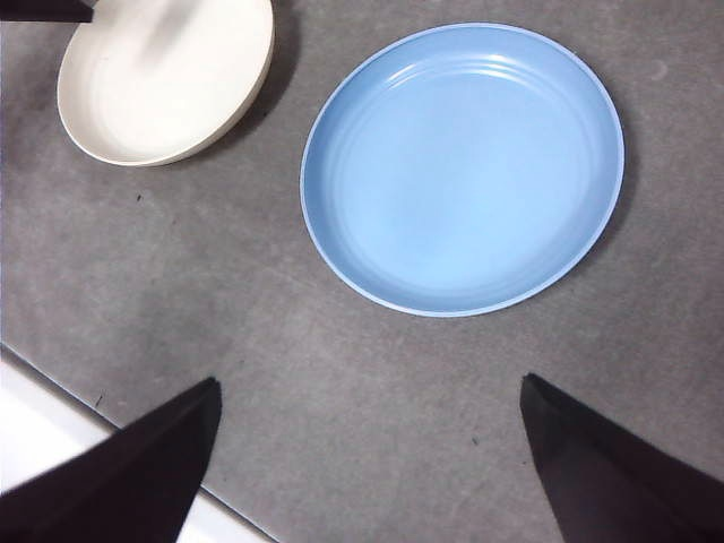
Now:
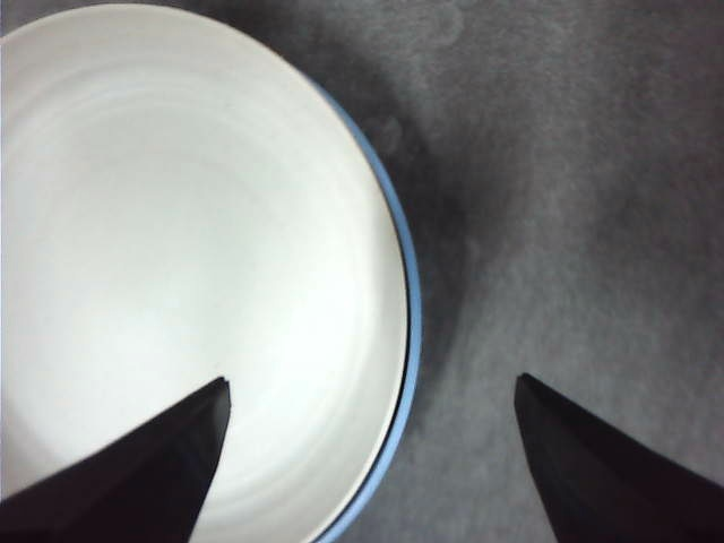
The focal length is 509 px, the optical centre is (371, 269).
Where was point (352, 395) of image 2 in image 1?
[550, 239]
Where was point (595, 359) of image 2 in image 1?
[704, 257]
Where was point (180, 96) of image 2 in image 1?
[494, 64]
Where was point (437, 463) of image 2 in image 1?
[587, 296]
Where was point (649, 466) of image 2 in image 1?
on the gripper
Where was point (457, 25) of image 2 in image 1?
[664, 72]
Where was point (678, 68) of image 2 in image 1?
out of view
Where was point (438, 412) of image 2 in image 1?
[596, 268]
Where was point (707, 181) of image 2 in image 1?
out of view
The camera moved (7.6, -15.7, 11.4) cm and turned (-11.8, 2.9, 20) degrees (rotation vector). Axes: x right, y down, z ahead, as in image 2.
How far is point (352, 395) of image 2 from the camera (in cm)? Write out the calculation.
Match in image 1: (550, 239)
Lens distortion: small
Without the rotation = (550, 239) rotated by (11.8, -2.9, -20) degrees = (489, 77)
Shift in y = 77 − 395 = -318 px
Pixels from centre = 77 − 269 = -192 px
Depth = (focal length × move down − pixels from centre × move ahead) ÷ shift = (509 × (-15.7) − (-192) × 11.4) ÷ (-318) = (-7991.3 − (-2188.8)) ÷ (-318) = -5802.5 ÷ (-318) = 18.2 cm
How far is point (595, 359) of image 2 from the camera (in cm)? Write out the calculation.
Match in image 1: (704, 257)
Lens distortion: small
Without the rotation = (704, 257) rotated by (11.8, -2.9, -20) degrees = (641, 42)
Shift in y = 42 − 359 = -317 px
Pixels from centre = 42 − 269 = -227 px
Depth = (focal length × move down − pixels from centre × move ahead) ÷ shift = (509 × (-15.7) − (-227) × 11.4) ÷ (-317) = (-7991.3 − (-2587.8)) ÷ (-317) = -5403.5 ÷ (-317) = 17.0 cm
